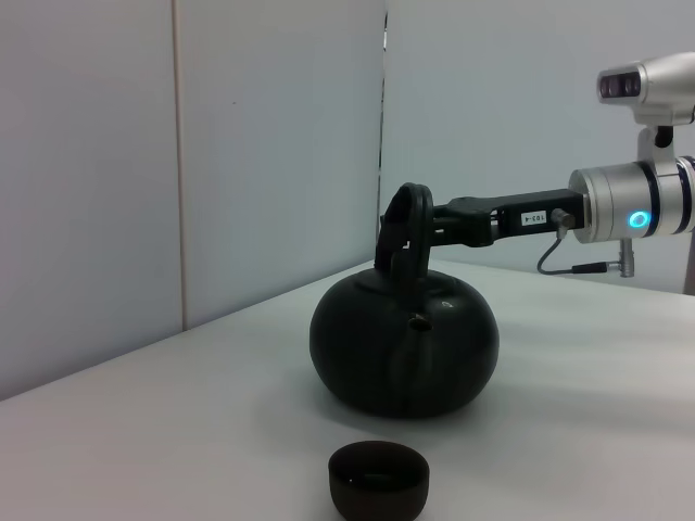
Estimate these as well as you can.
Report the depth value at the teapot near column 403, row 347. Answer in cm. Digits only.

41.1

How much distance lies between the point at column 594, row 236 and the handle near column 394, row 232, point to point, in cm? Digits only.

14.2

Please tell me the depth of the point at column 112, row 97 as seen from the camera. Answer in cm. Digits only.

51.6

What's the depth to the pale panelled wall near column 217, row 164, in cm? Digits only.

63.2

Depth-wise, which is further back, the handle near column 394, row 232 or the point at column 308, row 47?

point at column 308, row 47

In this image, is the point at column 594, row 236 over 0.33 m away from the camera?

yes

